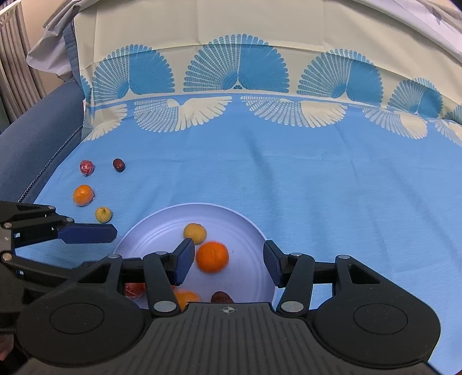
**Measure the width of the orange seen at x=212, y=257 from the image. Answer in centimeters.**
Around 4 cm

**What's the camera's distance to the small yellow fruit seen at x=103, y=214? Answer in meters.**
Around 0.30 m

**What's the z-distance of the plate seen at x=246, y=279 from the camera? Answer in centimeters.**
Around 23 cm

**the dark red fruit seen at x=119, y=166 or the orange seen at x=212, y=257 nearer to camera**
The orange

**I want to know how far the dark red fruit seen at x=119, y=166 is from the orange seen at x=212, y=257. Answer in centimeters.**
Around 28 cm

